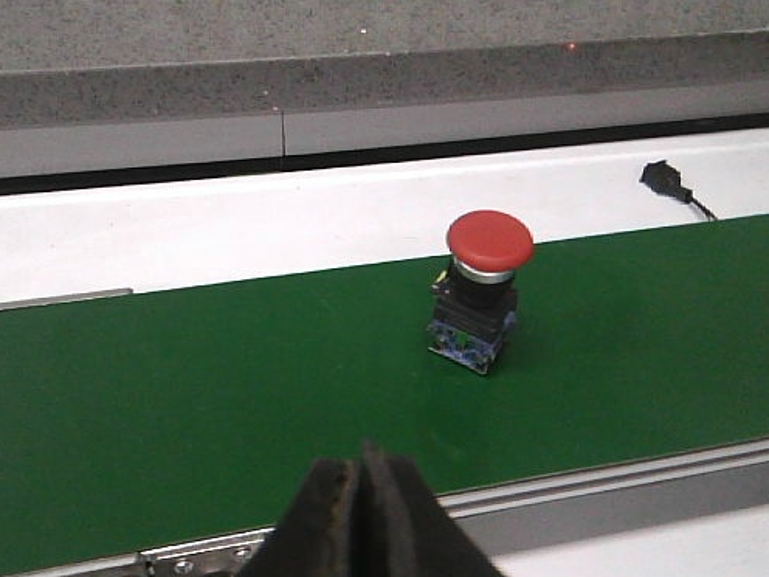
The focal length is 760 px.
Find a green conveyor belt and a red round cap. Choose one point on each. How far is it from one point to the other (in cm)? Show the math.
Green conveyor belt: at (148, 421), depth ≈ 35.5 cm
Red round cap: at (486, 239), depth ≈ 32.8 cm
Gap in the image plane ≈ 17.3 cm
Depth gap = 35.5 − 32.8 = 2.7 cm
Distance = √(gap in the image plane² + depth gap²) = √(17.3² + 2.7²) = 17.5 cm
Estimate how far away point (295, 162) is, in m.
0.60
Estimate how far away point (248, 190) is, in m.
0.58
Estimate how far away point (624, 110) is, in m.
0.62
